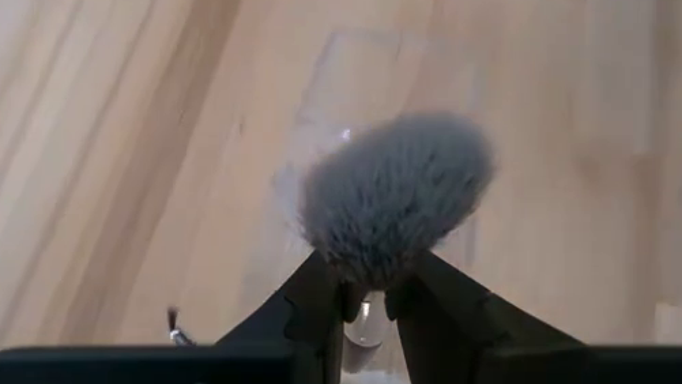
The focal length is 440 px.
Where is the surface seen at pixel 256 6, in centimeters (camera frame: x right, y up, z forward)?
(-4.9, 10.7, 25.2)

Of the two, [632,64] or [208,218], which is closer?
[208,218]

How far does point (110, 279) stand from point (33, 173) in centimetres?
7.0

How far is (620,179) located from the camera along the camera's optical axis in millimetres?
237

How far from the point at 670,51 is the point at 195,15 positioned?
278 mm

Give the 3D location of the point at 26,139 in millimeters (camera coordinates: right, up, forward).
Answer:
(-163, 27, 223)

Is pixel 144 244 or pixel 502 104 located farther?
pixel 502 104

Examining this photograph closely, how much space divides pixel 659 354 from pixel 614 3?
29.9 centimetres

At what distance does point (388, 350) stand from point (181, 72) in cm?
18.0

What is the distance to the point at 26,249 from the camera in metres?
0.21

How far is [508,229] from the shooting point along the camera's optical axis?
0.742 ft

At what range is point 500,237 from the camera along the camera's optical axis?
8.84 inches

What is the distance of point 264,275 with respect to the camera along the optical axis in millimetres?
213

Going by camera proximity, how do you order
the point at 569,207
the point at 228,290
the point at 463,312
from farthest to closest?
the point at 569,207 > the point at 228,290 > the point at 463,312

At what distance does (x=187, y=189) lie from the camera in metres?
0.22

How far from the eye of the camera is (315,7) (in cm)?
25.4

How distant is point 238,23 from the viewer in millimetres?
248
